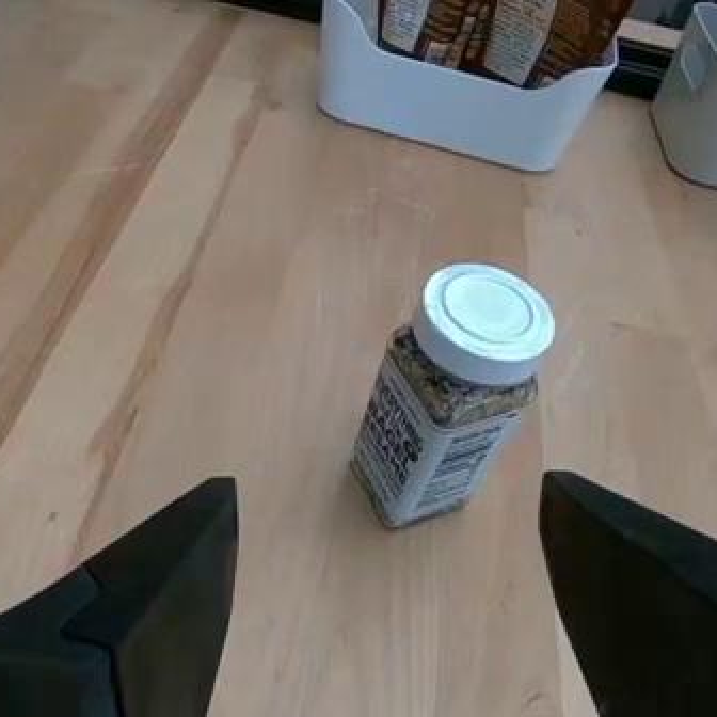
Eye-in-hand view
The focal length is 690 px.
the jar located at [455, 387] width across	5.2cm
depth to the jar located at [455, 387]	22.7cm
